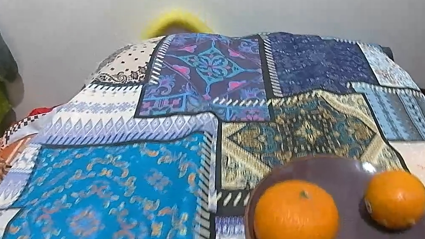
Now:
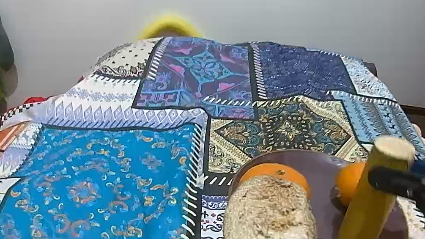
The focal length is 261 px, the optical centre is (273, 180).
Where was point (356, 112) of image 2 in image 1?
[380, 106]
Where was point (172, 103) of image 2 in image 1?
[178, 109]
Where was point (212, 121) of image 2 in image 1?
[224, 126]
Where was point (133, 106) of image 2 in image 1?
[136, 116]
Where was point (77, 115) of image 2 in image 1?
[76, 131]
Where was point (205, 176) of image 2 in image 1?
[218, 195]
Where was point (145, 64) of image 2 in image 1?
[147, 68]
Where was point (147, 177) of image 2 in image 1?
[154, 198]
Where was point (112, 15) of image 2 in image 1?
[114, 15]
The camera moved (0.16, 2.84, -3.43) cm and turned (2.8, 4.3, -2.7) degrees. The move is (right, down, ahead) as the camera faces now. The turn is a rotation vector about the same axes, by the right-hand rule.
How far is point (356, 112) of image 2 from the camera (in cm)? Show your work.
In image 1: (380, 106)
Lens distortion: too large to triangulate
Depth by eye ≈ 45.6 cm
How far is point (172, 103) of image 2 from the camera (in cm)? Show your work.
In image 1: (178, 109)
Lens distortion: too large to triangulate
Depth by eye ≈ 35.6 cm
